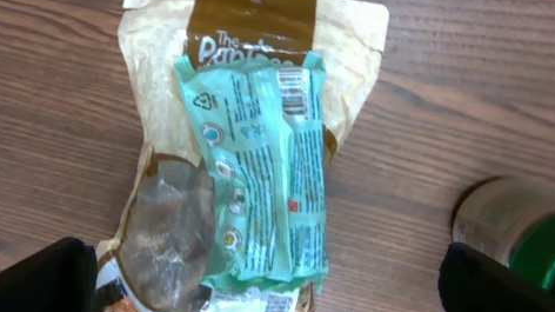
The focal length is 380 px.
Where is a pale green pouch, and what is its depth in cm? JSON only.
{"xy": [253, 103], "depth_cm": 18.6}
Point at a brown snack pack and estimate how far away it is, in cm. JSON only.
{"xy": [201, 18], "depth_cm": 21.0}
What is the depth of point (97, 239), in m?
0.251
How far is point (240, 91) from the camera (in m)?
0.190
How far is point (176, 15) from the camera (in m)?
0.211
